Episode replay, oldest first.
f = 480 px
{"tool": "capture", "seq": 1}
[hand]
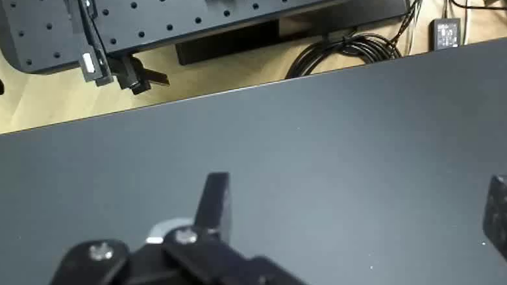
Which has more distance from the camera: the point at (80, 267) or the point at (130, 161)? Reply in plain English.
The point at (130, 161), it's more distant.
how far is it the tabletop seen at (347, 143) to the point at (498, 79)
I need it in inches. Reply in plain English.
Around 6.6in.
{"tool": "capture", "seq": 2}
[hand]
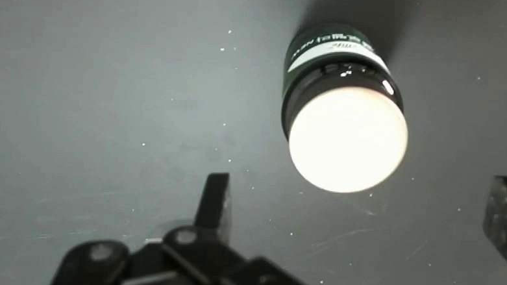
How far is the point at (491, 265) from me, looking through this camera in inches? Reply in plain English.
15.3in, roughly.
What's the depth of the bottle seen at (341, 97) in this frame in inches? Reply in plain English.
Roughly 8.0in.
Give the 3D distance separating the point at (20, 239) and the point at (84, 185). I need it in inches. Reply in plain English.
I get 3.3in.
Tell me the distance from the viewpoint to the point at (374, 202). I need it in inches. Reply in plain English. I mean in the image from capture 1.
Maybe 19.7in.
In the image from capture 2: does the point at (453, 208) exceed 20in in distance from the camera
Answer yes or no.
No.
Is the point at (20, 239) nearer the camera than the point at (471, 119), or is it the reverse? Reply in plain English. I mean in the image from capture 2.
The point at (471, 119) is in front.
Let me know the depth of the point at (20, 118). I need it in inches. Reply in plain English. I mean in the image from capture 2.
About 14.1in from the camera.
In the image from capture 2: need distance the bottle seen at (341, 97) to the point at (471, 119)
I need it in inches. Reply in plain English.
About 6.8in apart.
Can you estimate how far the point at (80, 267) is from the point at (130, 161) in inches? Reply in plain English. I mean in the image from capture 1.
Roughly 16.3in in a straight line.
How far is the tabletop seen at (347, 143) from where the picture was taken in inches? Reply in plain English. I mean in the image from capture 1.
It's roughly 19.5in from the lens.
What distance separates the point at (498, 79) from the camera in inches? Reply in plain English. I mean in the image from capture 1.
Estimated at 18.8in.
